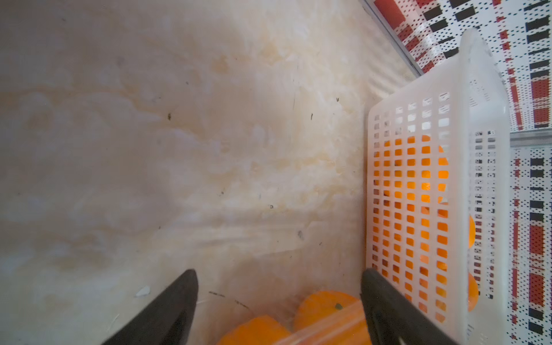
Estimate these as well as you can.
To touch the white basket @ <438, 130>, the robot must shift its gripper 14 cm right, 4 cm up and 11 cm forward.
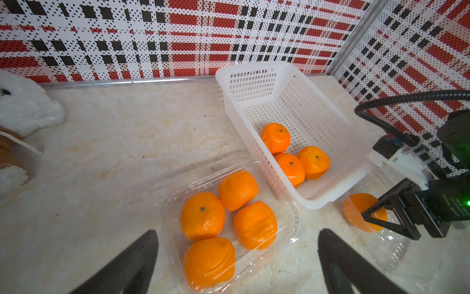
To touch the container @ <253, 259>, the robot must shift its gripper 3 cm right, 21 cm down and 11 cm forward.
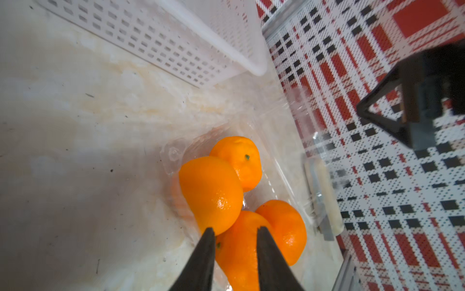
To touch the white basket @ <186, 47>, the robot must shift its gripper 5 cm left, 10 cm up and 15 cm forward.
